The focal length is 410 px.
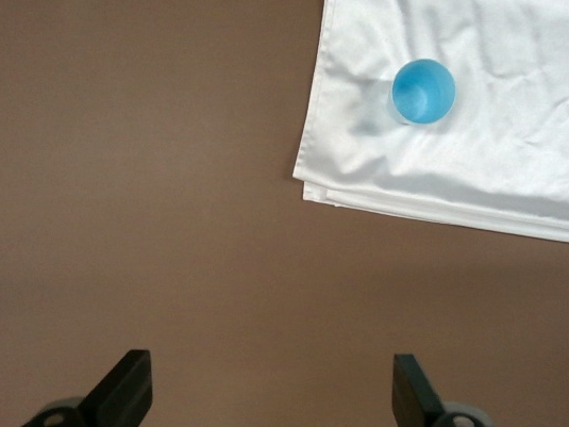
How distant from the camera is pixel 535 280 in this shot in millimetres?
569

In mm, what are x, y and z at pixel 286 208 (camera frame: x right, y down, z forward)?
(3, -7, 582)

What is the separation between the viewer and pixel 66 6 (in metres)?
0.576

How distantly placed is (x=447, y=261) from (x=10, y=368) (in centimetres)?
66.4

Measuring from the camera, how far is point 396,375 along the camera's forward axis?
0.143m

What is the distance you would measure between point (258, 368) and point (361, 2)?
1.743ft

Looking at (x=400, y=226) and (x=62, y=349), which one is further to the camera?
(x=62, y=349)

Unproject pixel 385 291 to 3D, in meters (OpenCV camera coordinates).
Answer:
(0.144, 0.111, 0.583)

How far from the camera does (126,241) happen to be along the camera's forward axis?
1.966 ft

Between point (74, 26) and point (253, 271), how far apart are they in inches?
16.55

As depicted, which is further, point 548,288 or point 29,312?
point 29,312

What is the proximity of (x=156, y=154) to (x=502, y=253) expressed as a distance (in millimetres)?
507

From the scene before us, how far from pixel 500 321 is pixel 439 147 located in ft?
0.866

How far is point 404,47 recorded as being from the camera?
551 mm

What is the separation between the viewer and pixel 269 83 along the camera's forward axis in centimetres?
56.9

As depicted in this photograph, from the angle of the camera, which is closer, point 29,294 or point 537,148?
point 537,148

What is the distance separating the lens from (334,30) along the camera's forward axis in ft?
1.821

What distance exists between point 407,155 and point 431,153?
0.106ft

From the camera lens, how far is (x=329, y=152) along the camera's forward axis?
1.848 ft

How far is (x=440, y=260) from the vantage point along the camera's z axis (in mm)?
575

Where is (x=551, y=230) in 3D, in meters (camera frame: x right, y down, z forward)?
(0.371, 0.024, 0.556)
